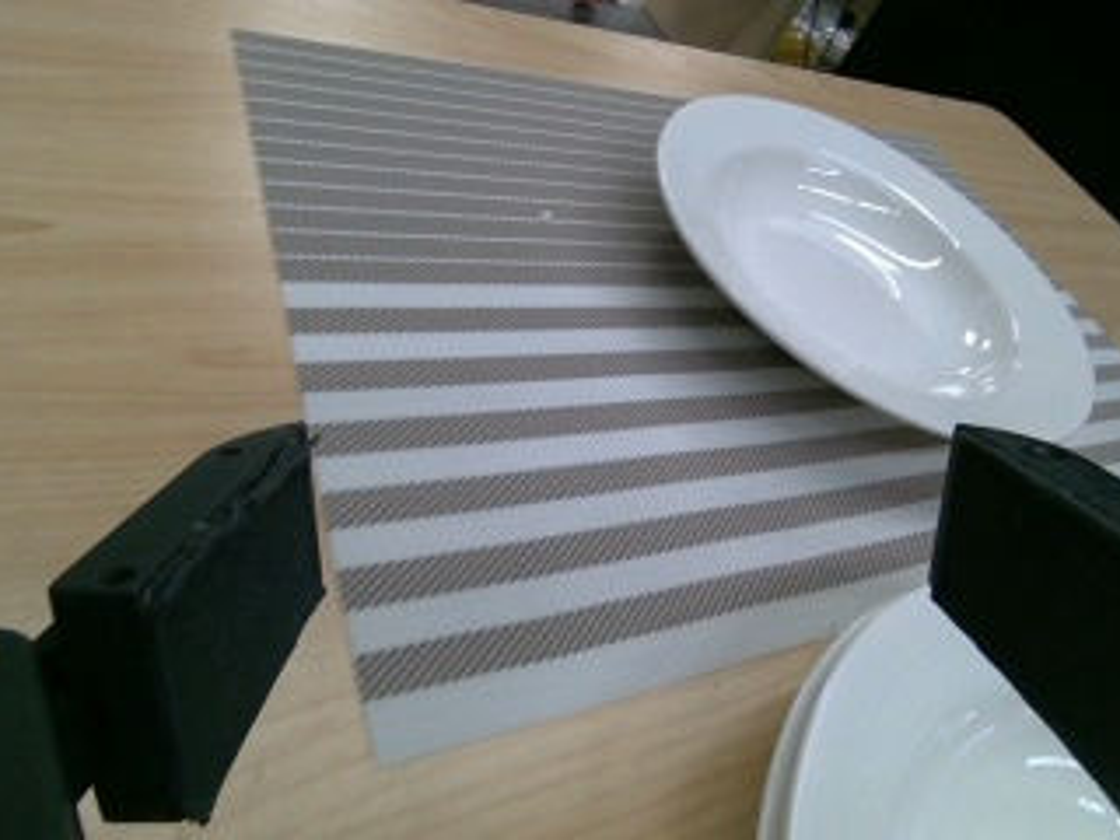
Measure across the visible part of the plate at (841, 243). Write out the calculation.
Physical size ≈ 20.4 cm
Opposite edges: (664, 132), (1086, 414)
Size in the image = √((1086 − 664)² + (414 − 132)²) = 508 px
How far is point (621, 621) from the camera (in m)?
0.212
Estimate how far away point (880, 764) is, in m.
0.165
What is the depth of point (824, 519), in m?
0.265
